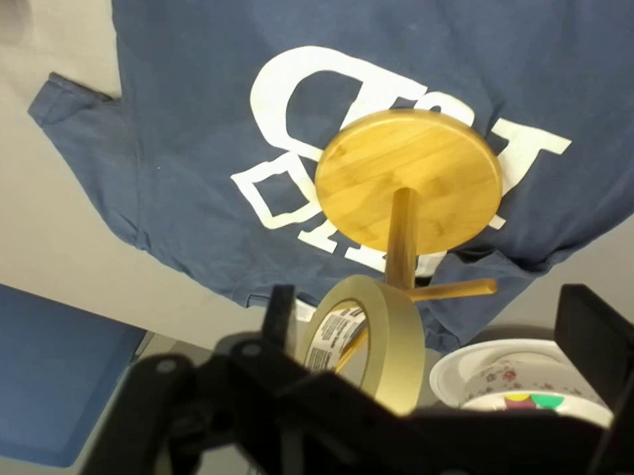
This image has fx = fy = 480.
**Say the depth of the tape at [399, 349].
[1] 26 cm
[2] 15 cm**
1

**what is distance of pixel [22, 340] to the camera
[1] 854 cm
[2] 94 cm
[3] 409 cm
[4] 196 cm**
2

**I want the depth gap: how far behind pixel [480, 177] is pixel [199, 301]?
[1] 13 cm
[2] 25 cm
[3] 3 cm
[4] 7 cm**
2

**What's the range from the camera to pixel [370, 167]?
[1] 27 cm
[2] 41 cm**
2

**Give me the range from the camera to pixel [577, 200].
[1] 19 cm
[2] 40 cm**
2

**How far back from the lens is pixel [473, 45]?
[1] 33 cm
[2] 51 cm**
1

**How far from the camera would you say pixel [291, 396] is?
[1] 29 cm
[2] 16 cm
[3] 52 cm
[4] 9 cm**
4

